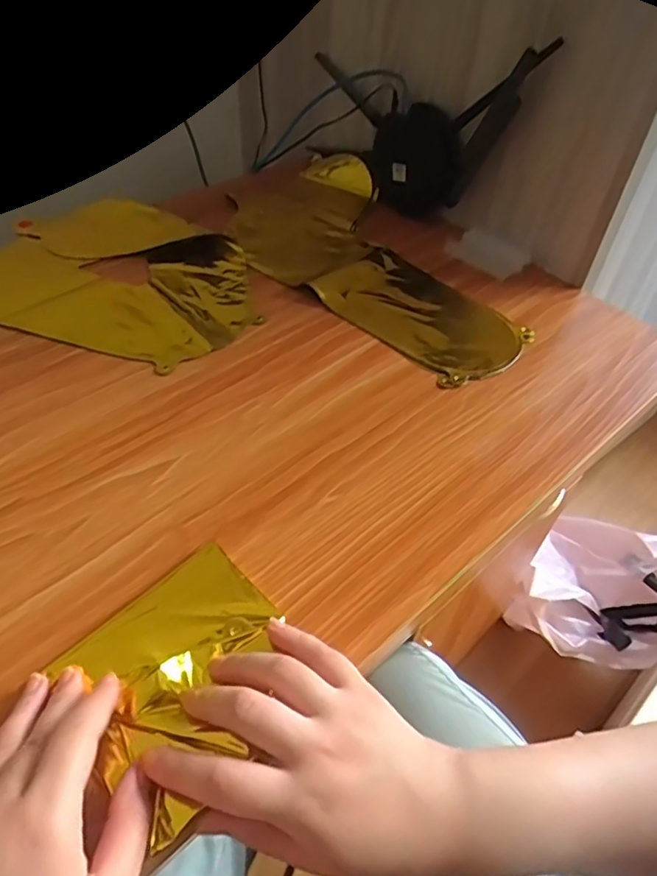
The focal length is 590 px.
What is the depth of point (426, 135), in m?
0.64
